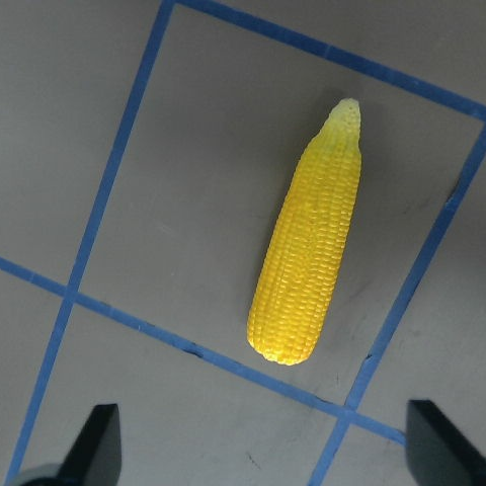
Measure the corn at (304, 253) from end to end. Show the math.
Physical span: about 18.1 cm
Opposite edges: (273, 361), (351, 99)
Apparent span = sqrt((351 - 273)^2 + (361 - 99)^2) = 273 px
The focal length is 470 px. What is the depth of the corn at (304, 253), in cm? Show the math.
Depth = focal length * physical span / apparent span = 470 * 18.1 / 273 = 31.2 cm
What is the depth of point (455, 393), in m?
0.349
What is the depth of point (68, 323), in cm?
38.6
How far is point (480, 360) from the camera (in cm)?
34.2
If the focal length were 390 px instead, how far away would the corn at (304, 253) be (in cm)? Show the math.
Depth = focal length * physical span / apparent span = 390 * 18.1 / 273 = 25.9 cm
